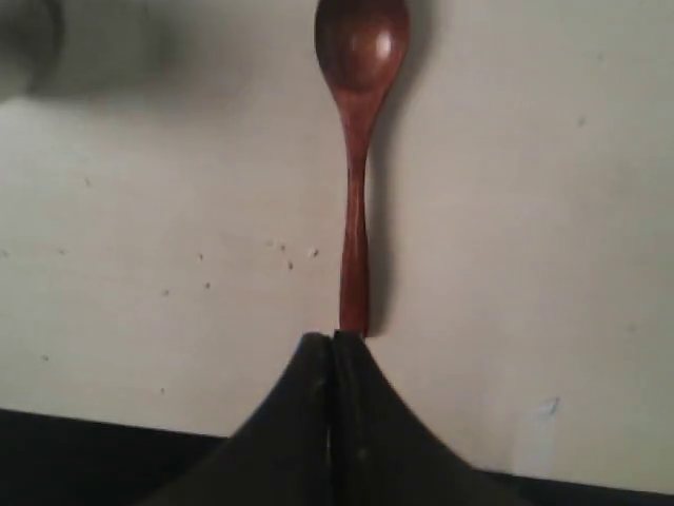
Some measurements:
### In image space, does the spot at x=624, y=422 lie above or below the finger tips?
below

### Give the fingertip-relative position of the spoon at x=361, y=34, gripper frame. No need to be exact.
1 inch right, 3 inches up, 5 inches forward

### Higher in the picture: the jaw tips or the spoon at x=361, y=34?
the spoon at x=361, y=34

